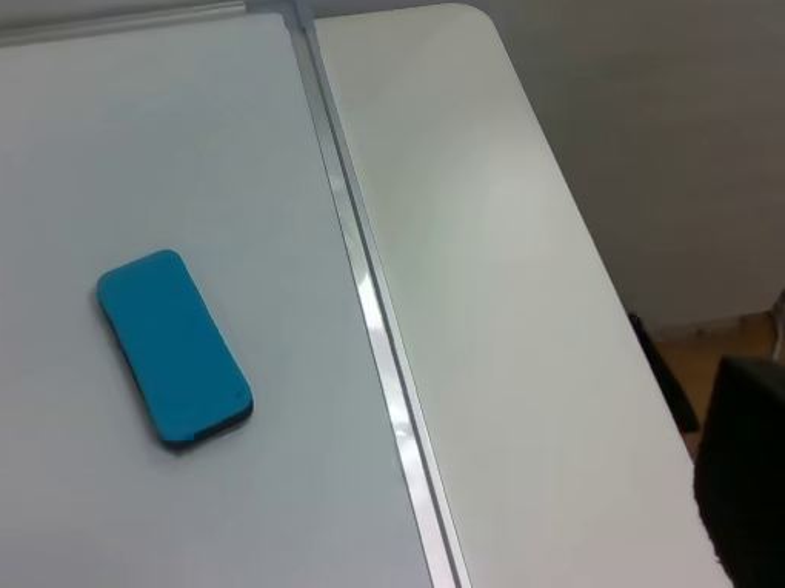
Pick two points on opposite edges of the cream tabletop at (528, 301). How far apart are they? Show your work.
Physical span ≈ 12.6 cm
Edge pixels: (403, 339), (608, 278)
Apparent span = √((608 - 403)² + (339 - 278)²) = 214 px
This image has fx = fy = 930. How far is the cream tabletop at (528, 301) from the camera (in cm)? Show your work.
Depth = focal length · physical span / apparent span = 930 · 12.6 / 214 = 54.8 cm
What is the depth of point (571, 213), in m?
0.574
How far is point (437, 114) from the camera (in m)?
0.631
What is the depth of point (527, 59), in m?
0.783
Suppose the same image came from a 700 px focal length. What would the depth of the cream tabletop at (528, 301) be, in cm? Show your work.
Depth = focal length · physical span / apparent span = 700 · 12.6 / 214 = 41.2 cm
